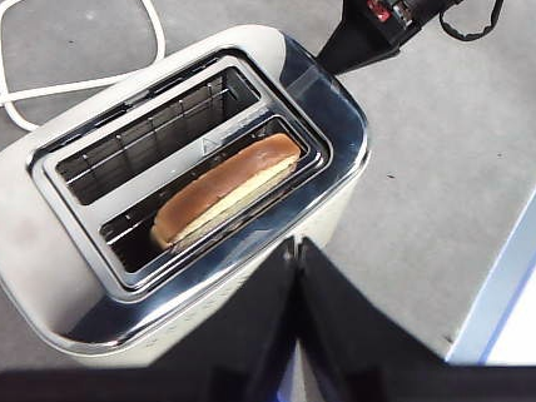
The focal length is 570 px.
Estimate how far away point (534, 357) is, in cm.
51.9
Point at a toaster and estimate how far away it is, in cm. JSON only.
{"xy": [68, 199], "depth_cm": 34.9}
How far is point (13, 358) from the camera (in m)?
0.468
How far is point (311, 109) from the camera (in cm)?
40.7
